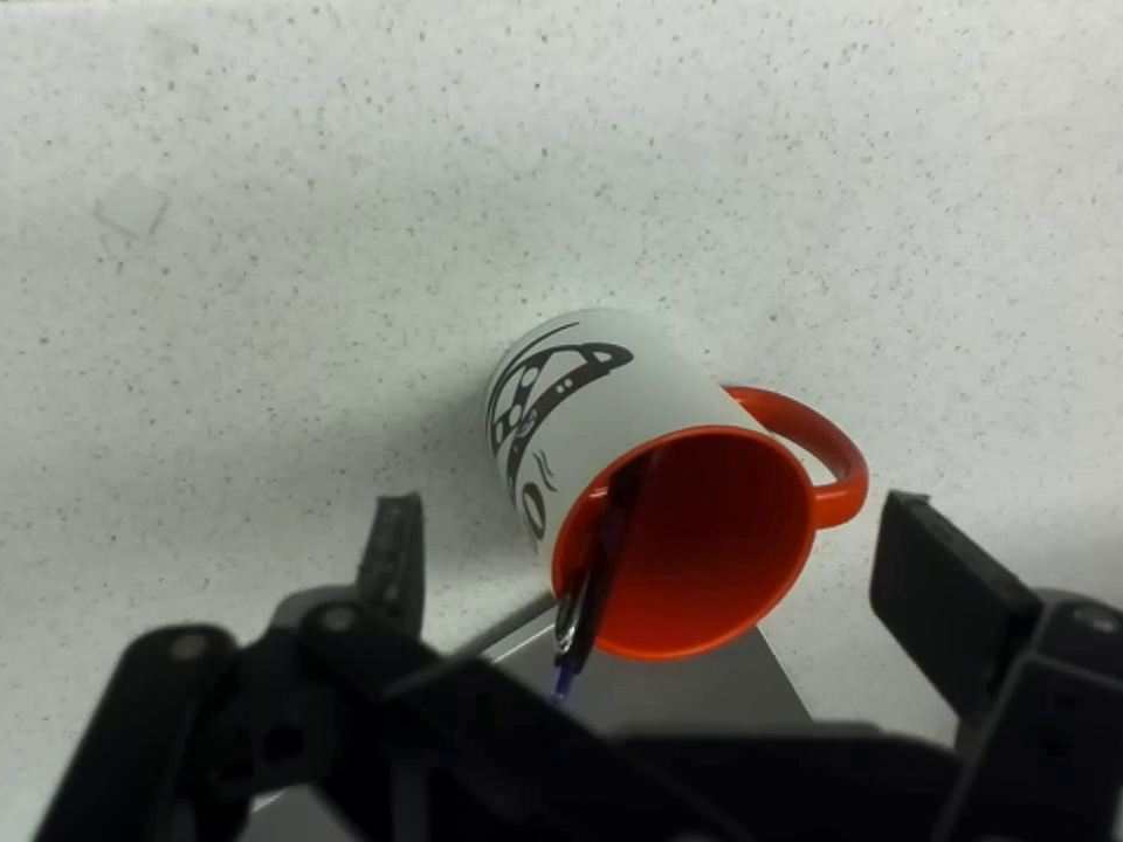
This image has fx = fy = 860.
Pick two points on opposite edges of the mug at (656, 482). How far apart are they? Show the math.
Physical size ≈ 12.4 cm
Edges: (508, 352), (784, 595)
Apparent size = √((784 - 508)² + (595 - 352)²) = 368 px
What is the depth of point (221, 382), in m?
0.30
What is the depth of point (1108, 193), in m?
0.34
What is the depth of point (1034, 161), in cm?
32.9
